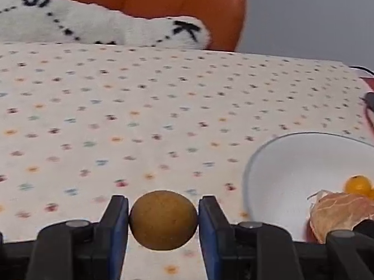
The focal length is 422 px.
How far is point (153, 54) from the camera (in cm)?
52.3
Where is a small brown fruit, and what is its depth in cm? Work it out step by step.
Pixel: (163, 220)
Edge pixels: (163, 190), (163, 250)
Size in the image = 250 - 190 = 60 px
Actual size ≈ 2.2 cm
Distance = focal length · actual size / size in the image = 422 · 2.2 / 60 = 15.5 cm
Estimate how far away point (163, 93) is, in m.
0.444
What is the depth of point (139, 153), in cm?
34.7
